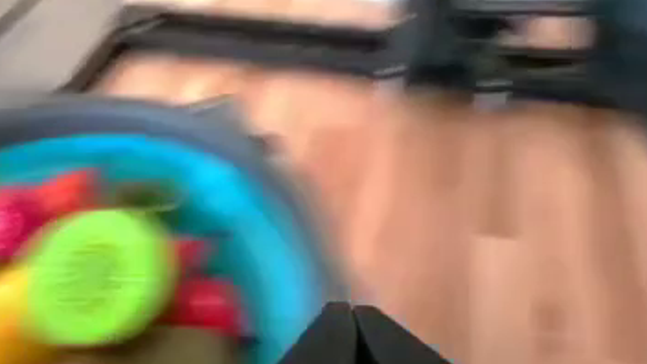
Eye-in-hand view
Query: closer to camera: point (x=344, y=118) or point (x=304, y=296)?
Result: point (x=304, y=296)
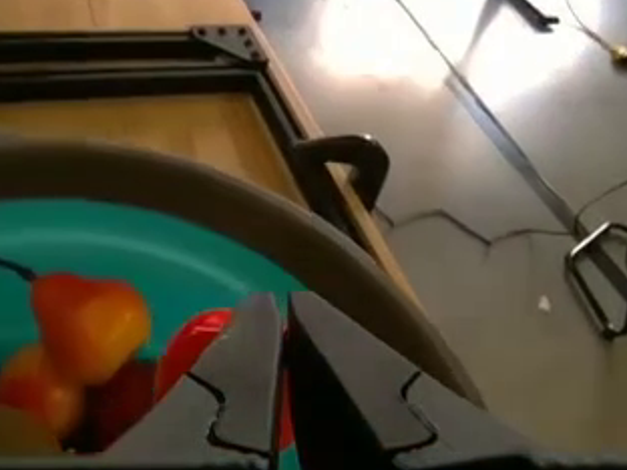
Query: closer to camera: point (x=495, y=119) or point (x=340, y=203)?
Result: point (x=340, y=203)
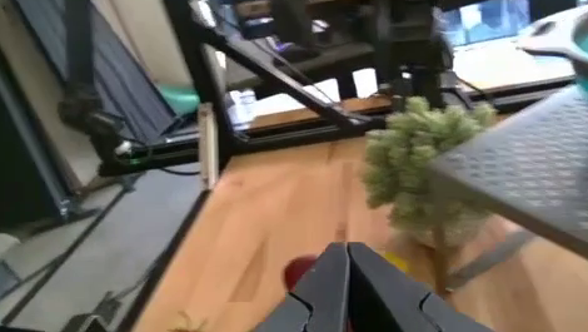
Query: closer to camera: point (x=248, y=209) or point (x=327, y=145)?
Result: point (x=248, y=209)
